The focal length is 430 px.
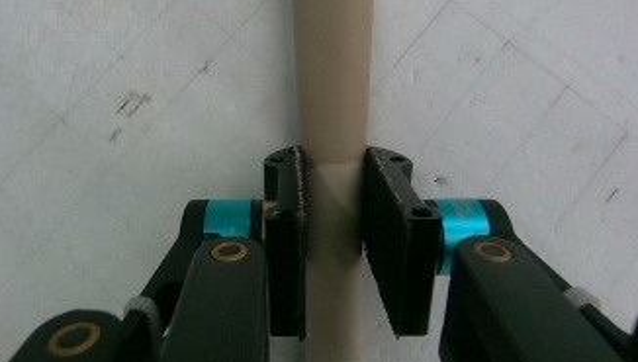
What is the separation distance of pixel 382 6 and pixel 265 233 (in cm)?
7.8

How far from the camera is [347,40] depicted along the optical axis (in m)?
0.090

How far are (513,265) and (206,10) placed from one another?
0.320 ft

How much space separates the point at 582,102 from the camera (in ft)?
0.386

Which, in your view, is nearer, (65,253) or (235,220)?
(235,220)

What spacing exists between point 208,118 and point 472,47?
0.243ft

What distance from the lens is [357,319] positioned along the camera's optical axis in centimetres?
9.2

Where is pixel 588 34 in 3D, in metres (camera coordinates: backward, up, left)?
(-0.120, 0.040, -0.073)

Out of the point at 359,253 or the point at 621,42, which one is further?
the point at 621,42

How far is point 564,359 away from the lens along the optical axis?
5.1 centimetres

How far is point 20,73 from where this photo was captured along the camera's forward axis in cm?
10.9

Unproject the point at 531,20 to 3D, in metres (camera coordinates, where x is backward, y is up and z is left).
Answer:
(-0.119, 0.044, -0.058)

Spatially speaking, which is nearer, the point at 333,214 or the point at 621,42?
the point at 333,214

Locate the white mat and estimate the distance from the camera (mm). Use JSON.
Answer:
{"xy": [69, 83], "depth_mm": 110}

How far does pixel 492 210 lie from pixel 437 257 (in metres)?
0.018

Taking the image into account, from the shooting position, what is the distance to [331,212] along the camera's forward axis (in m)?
0.091

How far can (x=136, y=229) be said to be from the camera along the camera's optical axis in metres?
0.107

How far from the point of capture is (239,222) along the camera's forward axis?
8.0 cm

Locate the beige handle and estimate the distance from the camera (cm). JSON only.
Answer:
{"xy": [331, 53], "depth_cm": 9.0}
